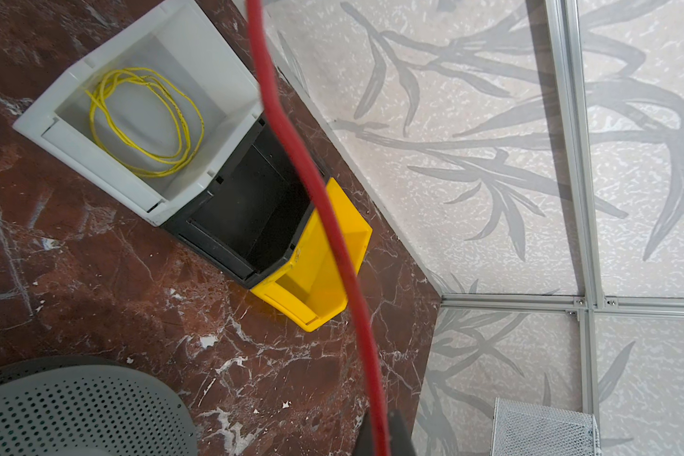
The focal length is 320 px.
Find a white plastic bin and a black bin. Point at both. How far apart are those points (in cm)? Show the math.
White plastic bin: at (172, 42), depth ≈ 35.4 cm
Black bin: at (245, 219), depth ≈ 43.5 cm
Gap across the image ≈ 18.3 cm
Depth gap = 43.5 - 35.4 = 8.1 cm
Total distance = sqrt(gap across the image^2 + depth gap^2) = sqrt(18.3^2 + 8.1^2) = 20.0 cm
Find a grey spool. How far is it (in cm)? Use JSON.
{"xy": [51, 417], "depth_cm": 23.1}
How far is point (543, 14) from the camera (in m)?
0.389
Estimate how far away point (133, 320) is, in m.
0.329
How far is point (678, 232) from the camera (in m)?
0.572
